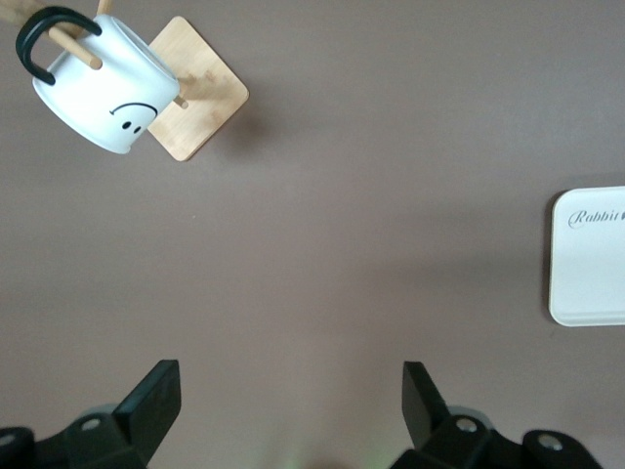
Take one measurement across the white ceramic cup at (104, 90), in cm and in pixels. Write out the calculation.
Real span ≈ 9.5 cm
Opposite edges: (69, 125), (148, 47)
Apparent span = √((148 − 69)² + (125 − 47)²) = 111 px
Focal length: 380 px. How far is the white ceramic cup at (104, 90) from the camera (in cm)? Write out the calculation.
Distance from the camera = focal length × real span / apparent span = 380 × 9.5 / 111 = 32.5 cm
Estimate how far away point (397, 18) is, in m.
0.56
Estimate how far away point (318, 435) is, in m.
0.67
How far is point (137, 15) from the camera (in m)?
0.58
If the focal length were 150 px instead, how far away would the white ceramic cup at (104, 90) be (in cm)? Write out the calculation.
Distance from the camera = focal length × real span / apparent span = 150 × 9.5 / 111 = 12.8 cm
